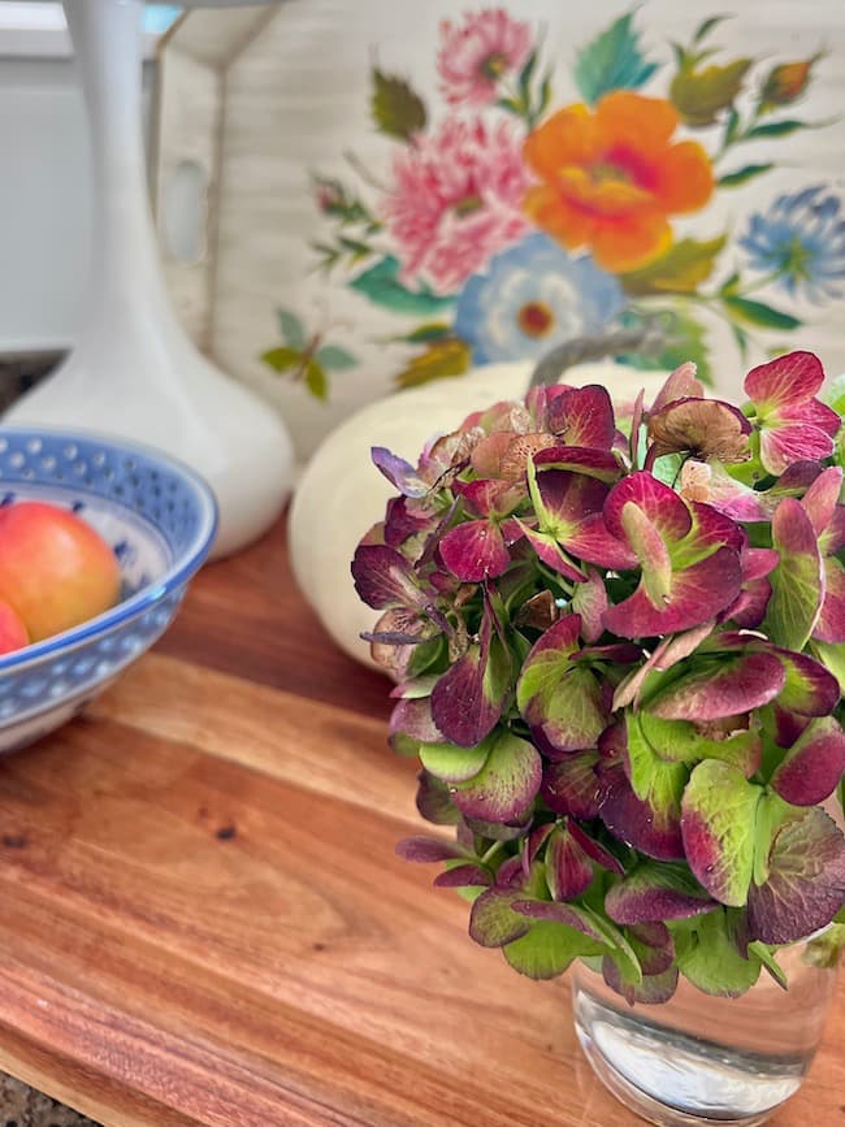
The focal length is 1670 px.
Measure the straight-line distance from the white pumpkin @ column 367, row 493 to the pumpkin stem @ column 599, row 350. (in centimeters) about 12.4 centimeters
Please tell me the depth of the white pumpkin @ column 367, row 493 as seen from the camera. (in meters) about 0.767 meters
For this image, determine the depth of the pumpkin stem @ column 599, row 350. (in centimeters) about 73.9 centimeters
